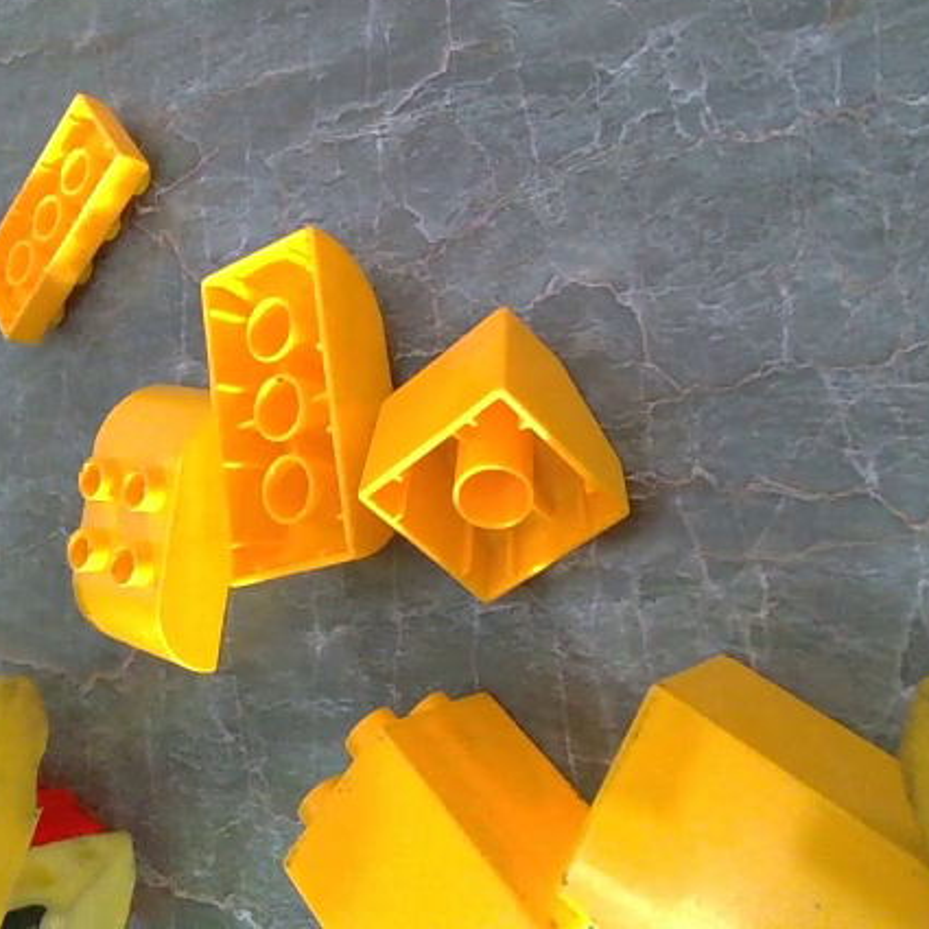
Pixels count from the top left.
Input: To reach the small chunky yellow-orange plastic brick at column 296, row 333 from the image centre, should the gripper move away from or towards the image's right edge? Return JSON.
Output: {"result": "away from"}
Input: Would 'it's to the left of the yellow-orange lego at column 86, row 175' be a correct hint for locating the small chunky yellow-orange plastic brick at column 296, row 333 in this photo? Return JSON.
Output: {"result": "no"}
